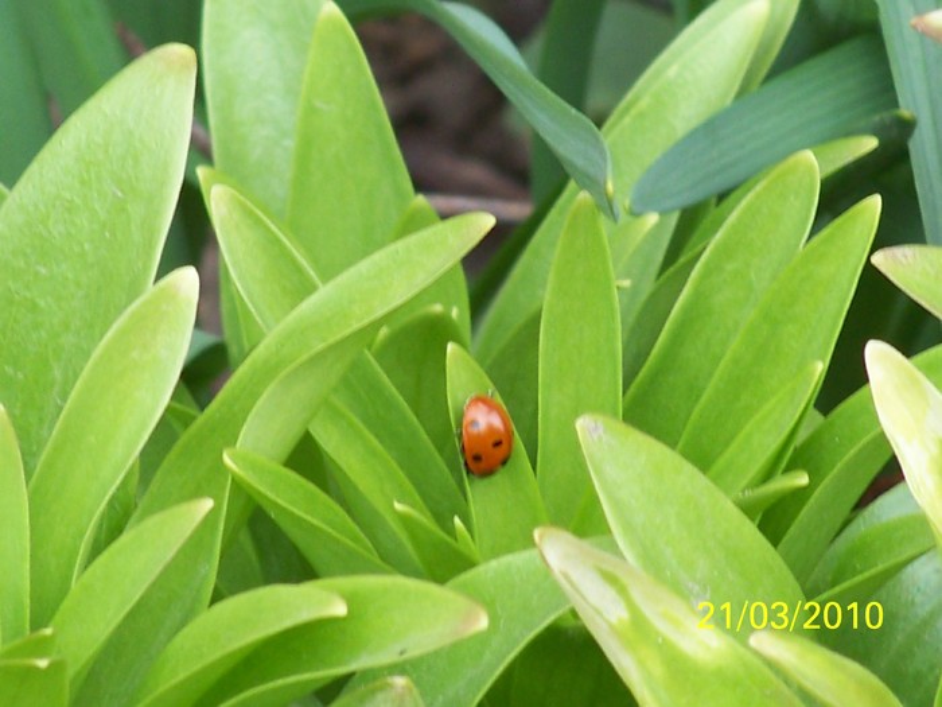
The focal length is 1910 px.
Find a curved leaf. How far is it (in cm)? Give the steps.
Position in the image: (105, 432)
Edge pixels: (32, 621), (186, 268)
Apparent size = √((186 - 32)² + (621 - 268)²) = 385 px
Real size ≈ 3.2 cm
Distance from the camera = focal length × real size / apparent size = 1910 × 3.2 / 385 = 15.9 cm
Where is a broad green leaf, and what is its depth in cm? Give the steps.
Position in the image: (308, 349)
Edge pixels: (136, 516), (481, 214)
Apparent size = √((481 - 136)² + (516 - 214)²) = 459 px
Real size ≈ 3.9 cm
Distance from the camera = focal length × real size / apparent size = 1910 × 3.9 / 459 = 16.2 cm
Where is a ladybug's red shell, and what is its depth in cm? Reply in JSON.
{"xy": [486, 435], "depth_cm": 16.5}
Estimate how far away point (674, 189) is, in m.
0.191
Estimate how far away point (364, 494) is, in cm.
16.6
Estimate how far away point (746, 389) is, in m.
0.171
